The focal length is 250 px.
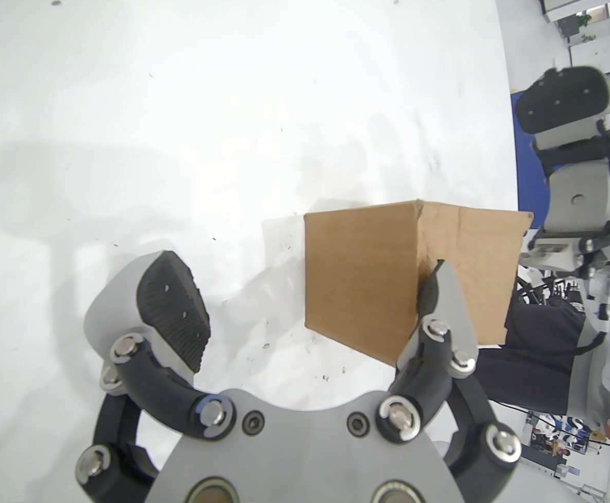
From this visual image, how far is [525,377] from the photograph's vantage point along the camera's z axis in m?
0.77

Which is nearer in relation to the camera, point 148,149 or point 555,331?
point 148,149

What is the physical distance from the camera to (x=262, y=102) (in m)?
0.14

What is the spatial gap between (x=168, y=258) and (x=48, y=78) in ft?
0.28

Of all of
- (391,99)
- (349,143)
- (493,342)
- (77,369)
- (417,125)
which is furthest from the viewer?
(417,125)

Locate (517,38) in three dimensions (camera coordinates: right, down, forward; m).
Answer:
(2.936, -2.940, 3.061)

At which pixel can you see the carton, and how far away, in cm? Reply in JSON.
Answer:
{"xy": [360, 282], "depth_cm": 13.4}

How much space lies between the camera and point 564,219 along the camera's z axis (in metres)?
0.17

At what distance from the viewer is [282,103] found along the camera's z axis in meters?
0.15

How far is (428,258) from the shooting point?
11.6cm

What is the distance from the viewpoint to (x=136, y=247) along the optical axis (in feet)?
0.36

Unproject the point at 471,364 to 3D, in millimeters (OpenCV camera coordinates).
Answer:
(53, 36, 76)

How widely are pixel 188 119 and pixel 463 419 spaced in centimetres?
16.4

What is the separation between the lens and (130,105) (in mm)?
104

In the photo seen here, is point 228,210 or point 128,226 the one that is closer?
point 128,226

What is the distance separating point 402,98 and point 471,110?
20.4cm

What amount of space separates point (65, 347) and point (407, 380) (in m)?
0.13

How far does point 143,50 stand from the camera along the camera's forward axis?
105mm
